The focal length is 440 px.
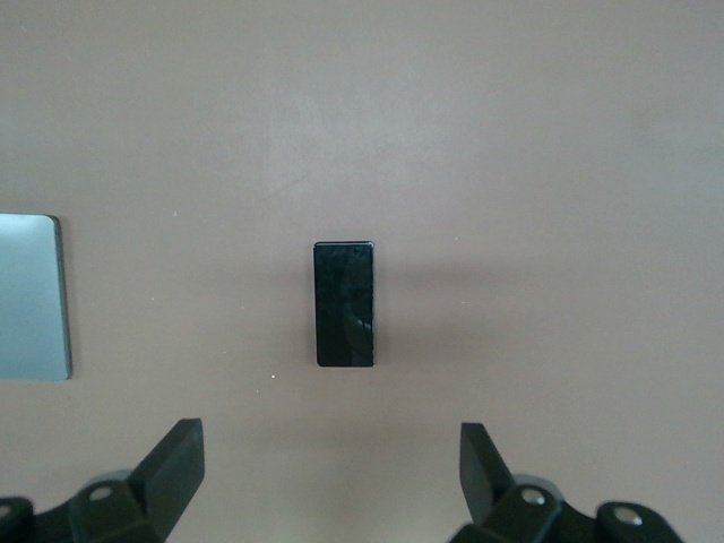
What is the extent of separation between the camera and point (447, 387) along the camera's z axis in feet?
1.835

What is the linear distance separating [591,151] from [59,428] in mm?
758

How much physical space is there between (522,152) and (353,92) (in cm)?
20.8

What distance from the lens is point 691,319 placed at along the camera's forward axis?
0.539 meters

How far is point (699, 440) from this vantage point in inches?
22.20

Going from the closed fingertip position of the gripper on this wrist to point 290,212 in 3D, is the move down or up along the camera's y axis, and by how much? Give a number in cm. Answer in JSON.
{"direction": "up", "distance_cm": 13.3}

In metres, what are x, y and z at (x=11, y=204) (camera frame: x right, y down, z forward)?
(-0.429, -0.084, 0.527)

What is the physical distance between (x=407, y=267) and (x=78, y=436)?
0.489 meters

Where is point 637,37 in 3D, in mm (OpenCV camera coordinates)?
(306, -264, 486)

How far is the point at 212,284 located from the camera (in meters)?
0.542

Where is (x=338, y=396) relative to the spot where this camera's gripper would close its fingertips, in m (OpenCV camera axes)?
(-0.023, 0.099, 0.400)

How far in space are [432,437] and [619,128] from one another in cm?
44.0

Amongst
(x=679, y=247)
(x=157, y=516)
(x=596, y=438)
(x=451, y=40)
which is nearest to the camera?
(x=157, y=516)

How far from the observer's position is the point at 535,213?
521 mm

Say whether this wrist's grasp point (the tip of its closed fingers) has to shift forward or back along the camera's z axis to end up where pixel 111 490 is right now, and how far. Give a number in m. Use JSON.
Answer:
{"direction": "back", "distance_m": 0.057}

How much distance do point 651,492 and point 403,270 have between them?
0.448 m

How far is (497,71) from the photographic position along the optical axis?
495 mm

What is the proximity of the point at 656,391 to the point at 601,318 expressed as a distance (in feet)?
0.412

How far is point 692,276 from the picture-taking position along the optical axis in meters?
0.530

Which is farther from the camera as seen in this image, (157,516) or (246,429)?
(246,429)

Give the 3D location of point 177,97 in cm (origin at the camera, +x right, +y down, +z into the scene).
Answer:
(-21.8, -20.4, 50.4)

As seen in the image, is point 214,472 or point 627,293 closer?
point 627,293

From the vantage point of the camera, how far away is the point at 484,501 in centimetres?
12.0

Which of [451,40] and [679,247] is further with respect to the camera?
[679,247]

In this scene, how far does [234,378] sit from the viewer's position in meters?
0.561

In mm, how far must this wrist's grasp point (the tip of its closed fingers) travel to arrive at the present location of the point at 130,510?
75

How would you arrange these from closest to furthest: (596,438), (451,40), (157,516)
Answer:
1. (157,516)
2. (451,40)
3. (596,438)
